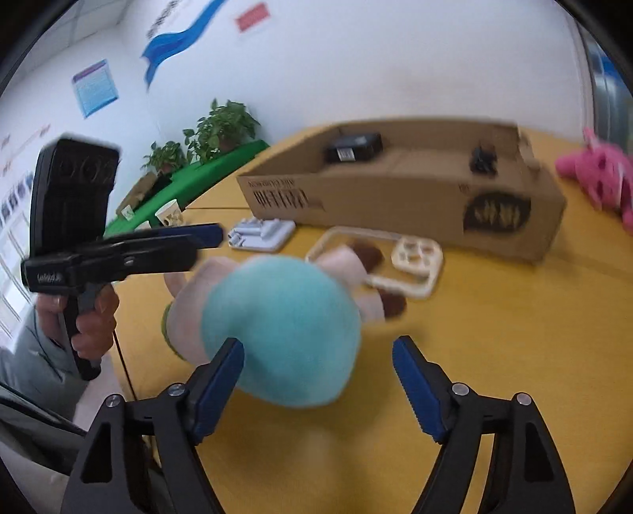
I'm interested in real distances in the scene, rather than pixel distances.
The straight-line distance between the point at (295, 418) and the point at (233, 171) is 51.9 inches.
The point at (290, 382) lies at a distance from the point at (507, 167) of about 19.3 inches.
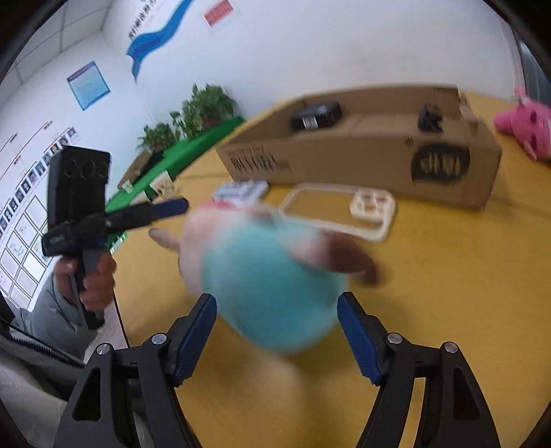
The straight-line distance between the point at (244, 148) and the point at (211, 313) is 11.0 inches.
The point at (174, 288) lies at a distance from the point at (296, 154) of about 10.1 inches.
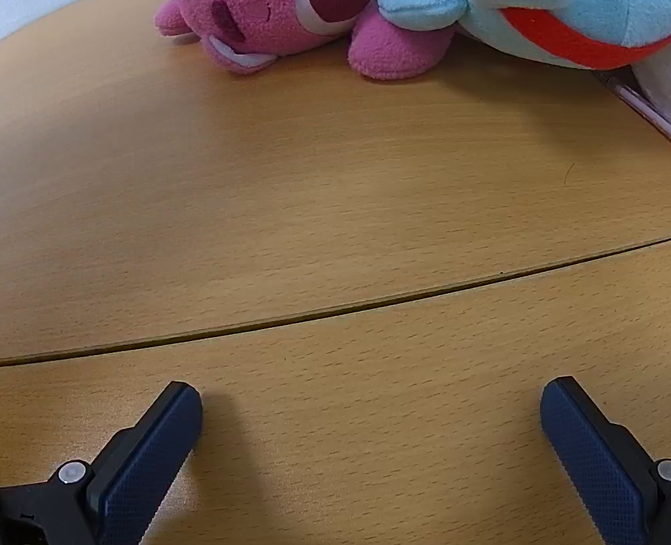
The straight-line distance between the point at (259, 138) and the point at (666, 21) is 7.3 inches.
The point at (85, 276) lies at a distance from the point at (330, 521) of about 5.2 inches.
